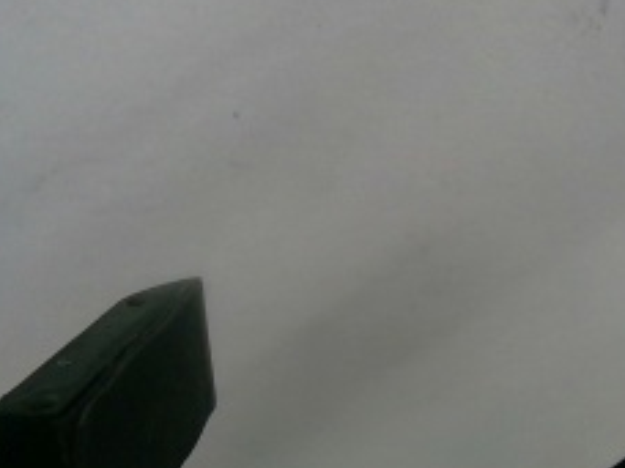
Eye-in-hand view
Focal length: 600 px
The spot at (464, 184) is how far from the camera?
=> approximately 17 centimeters
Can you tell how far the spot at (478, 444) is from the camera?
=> approximately 17 centimeters
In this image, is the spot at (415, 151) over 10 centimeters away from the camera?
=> yes
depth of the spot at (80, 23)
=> approximately 18 centimeters
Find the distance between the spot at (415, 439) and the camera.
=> approximately 17 centimeters
